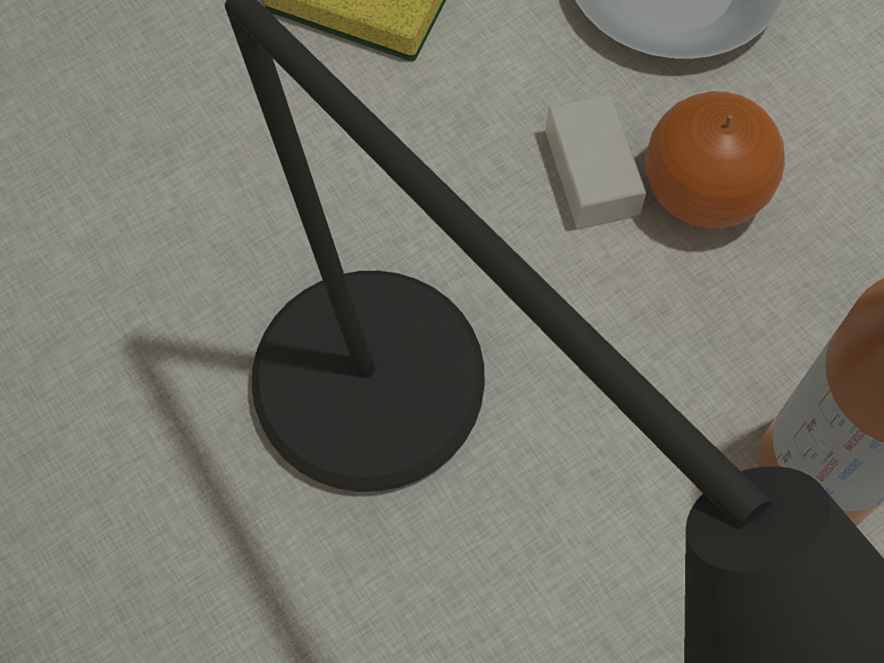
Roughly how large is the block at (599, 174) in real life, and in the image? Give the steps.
Physical size ≈ 8.0 cm
Opposite edges: (576, 101), (613, 219)
Size in the image = √((613 − 576)² + (219 − 101)²) = 124 px
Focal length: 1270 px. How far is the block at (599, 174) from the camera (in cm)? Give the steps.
Distance from the camera = focal length × physical size ÷ size in the image = 1270 × 8.0 ÷ 124 = 81.9 cm
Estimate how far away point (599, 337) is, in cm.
38.8
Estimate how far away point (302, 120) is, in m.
0.85
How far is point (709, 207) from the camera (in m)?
0.76
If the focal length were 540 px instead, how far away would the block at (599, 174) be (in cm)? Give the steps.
Distance from the camera = focal length × physical size ÷ size in the image = 540 × 8.0 ÷ 124 = 34.8 cm
